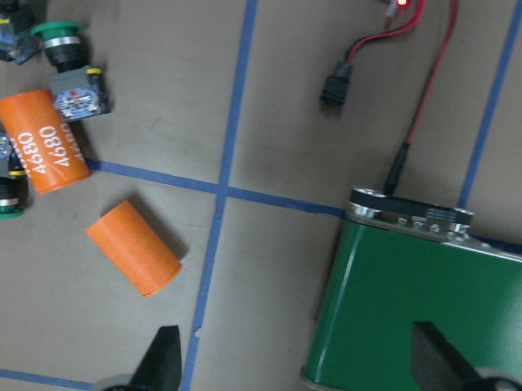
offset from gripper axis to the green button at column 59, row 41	7.1 in left, 6.7 in up
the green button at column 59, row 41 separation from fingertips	11.7 in
